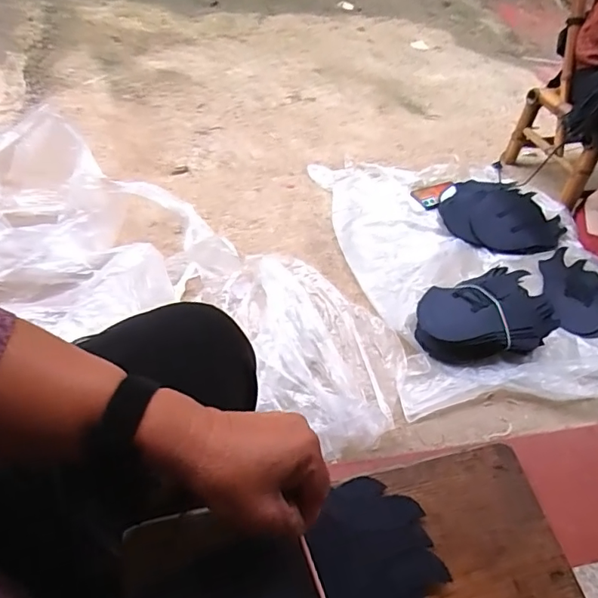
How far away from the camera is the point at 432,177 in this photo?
56.16 inches

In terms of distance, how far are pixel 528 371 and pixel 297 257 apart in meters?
0.548

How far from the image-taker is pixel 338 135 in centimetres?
153.9

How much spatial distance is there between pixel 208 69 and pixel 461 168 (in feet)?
2.955

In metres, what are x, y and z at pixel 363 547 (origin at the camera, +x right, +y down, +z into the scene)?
(0.047, 0.183, 0.379)

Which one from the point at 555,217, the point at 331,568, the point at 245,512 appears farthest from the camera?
the point at 555,217

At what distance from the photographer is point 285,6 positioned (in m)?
2.031

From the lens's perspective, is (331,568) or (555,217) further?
(555,217)

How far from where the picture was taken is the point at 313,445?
1.080ft

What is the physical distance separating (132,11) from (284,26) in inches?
22.46

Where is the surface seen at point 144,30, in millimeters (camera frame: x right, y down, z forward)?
(-538, -935, 1800)

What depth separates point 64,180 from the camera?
1204 mm

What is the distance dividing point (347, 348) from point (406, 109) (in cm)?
101.1

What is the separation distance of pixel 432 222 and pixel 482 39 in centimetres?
121.3

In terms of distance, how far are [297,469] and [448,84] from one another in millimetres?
1809

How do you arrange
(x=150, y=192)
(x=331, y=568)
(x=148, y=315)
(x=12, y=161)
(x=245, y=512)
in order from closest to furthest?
(x=245, y=512) < (x=331, y=568) < (x=148, y=315) < (x=150, y=192) < (x=12, y=161)

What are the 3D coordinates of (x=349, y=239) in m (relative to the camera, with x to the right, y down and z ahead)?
(0.124, -0.145, 1.260)

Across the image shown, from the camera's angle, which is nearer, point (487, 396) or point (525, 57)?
point (487, 396)

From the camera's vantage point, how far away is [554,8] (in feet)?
7.692

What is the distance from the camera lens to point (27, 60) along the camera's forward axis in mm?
1675

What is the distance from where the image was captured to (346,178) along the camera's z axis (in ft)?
4.614

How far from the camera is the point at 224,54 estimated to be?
1790 millimetres
